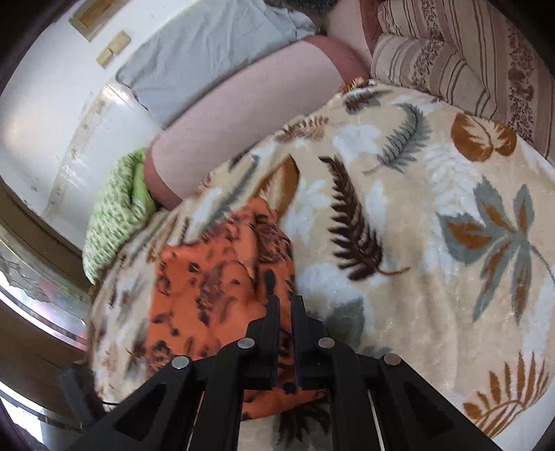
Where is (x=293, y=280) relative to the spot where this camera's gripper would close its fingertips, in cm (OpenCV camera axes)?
(1.3, 0.5, 10.9)

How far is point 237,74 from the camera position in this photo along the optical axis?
499 mm

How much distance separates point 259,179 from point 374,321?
33.5cm

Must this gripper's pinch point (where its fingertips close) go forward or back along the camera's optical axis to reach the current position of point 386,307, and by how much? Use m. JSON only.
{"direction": "forward", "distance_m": 0.039}

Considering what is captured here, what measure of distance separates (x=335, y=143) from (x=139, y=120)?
0.844m

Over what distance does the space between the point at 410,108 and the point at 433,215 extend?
0.274m

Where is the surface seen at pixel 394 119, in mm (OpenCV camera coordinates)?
(205, -225, 296)

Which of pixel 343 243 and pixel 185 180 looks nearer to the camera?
pixel 343 243

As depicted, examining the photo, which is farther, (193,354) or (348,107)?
(348,107)

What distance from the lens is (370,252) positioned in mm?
208

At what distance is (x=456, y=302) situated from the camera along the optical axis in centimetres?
12.8

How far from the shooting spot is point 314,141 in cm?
37.9

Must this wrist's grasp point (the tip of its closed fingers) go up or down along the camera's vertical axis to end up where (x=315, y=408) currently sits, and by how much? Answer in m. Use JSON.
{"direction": "down", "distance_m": 0.110}

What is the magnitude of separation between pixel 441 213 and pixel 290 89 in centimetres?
51.7

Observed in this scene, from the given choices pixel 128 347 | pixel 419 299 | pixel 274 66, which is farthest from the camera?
pixel 274 66

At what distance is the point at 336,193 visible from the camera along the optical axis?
28.4 centimetres

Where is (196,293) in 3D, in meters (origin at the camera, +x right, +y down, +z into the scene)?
(-0.106, 0.061, 0.248)

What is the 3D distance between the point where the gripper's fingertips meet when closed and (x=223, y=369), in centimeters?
7.2

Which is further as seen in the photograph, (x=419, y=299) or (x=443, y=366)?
(x=419, y=299)

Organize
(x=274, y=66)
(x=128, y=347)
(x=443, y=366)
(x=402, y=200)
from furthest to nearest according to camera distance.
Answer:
1. (x=274, y=66)
2. (x=128, y=347)
3. (x=402, y=200)
4. (x=443, y=366)

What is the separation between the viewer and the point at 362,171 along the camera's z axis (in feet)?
0.823

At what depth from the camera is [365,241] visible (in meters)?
0.219

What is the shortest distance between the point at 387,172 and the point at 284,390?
0.838 ft

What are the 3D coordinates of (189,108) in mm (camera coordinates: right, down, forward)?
(-307, -456, 559)

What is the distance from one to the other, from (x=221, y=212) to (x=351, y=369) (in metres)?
0.405

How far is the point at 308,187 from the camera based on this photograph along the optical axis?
1.063 ft

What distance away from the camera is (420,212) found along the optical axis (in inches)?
6.75
